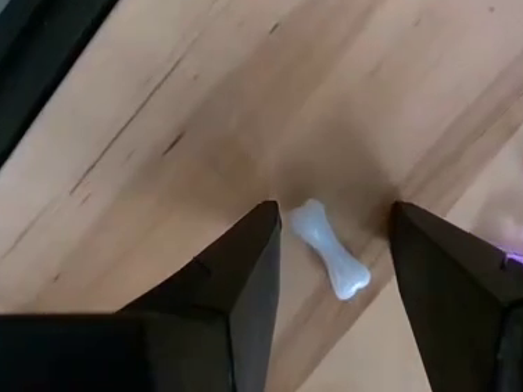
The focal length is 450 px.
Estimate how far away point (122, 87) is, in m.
0.108
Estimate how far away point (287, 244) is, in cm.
11.0
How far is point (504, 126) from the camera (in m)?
0.106
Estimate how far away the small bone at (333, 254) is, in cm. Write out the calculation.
True span ~ 2.5 cm
Edge pixels: (299, 206), (359, 291)
Apparent span = sqrt((359 - 299)**2 + (291 - 206)**2) = 104 px
Distance = focal length * true span / apparent span = 450 * 2.5 / 104 = 10.8 cm
